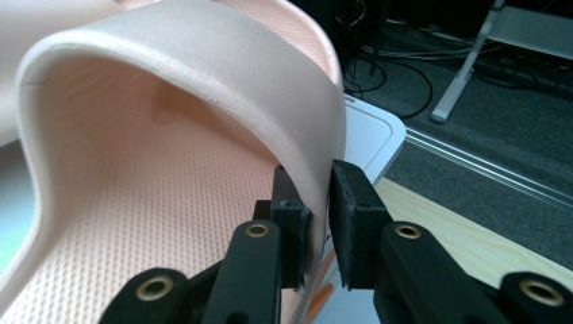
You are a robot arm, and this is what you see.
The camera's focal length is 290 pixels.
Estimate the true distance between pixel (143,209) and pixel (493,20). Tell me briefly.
That's roughly 1.65 meters.
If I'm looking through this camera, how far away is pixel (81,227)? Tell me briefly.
That's 0.14 meters.
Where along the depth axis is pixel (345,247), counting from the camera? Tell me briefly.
I'd say 0.08 meters.
